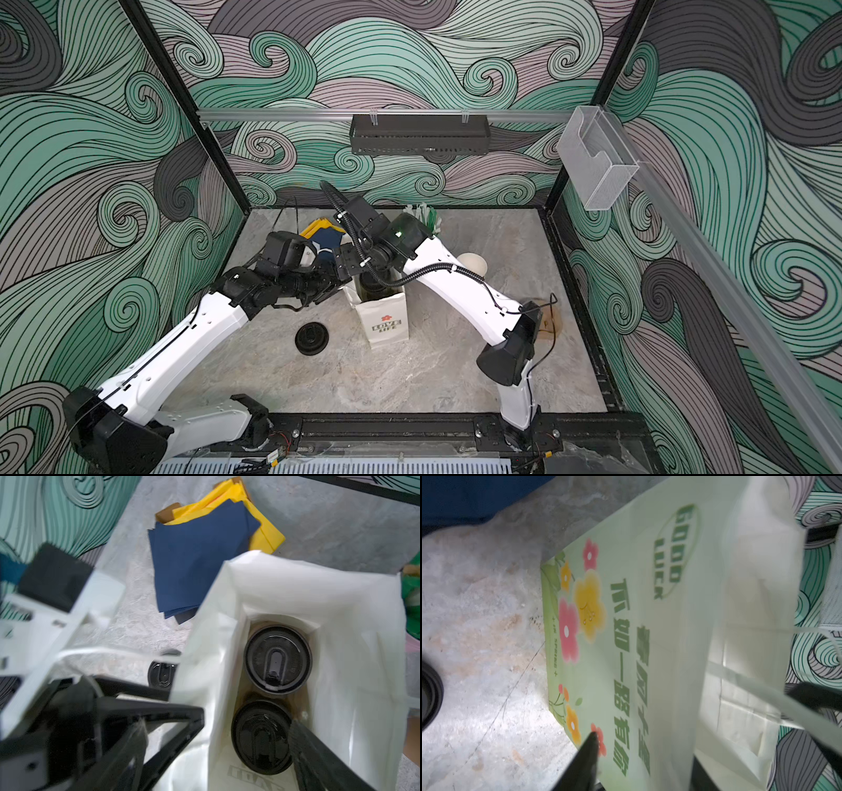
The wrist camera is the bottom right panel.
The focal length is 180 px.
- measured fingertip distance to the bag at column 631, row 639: 0.05 m
